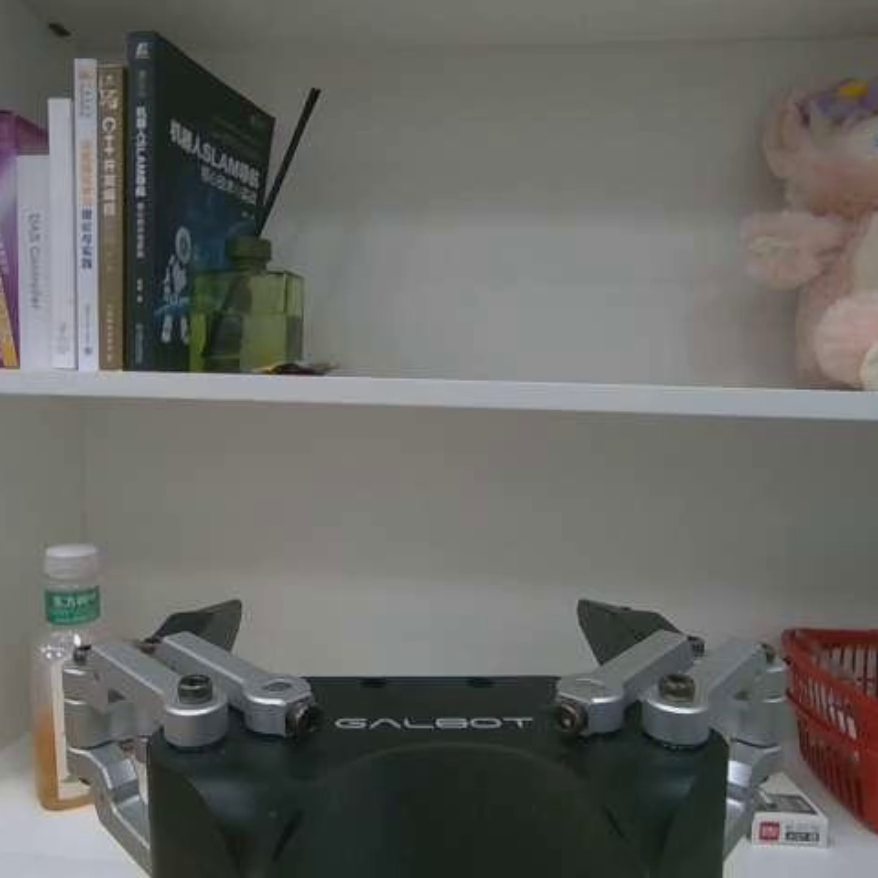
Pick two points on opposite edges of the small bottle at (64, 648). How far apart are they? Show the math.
Actual size ~ 20.6 cm
Edge pixels: (55, 809), (71, 546)
Size in pixels = sqrt((71 - 55)**2 + (809 - 546)**2) = 263 px
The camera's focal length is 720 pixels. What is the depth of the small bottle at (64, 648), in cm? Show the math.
Distance from the camera = focal length * actual size / size in pixels = 720 * 20.6 / 263 = 56.4 cm
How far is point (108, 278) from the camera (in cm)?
56.0
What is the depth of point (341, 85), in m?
0.707
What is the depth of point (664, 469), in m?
0.706
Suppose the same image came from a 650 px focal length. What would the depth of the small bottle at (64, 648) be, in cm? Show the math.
Distance from the camera = focal length * actual size / size in pixels = 650 * 20.6 / 263 = 50.9 cm
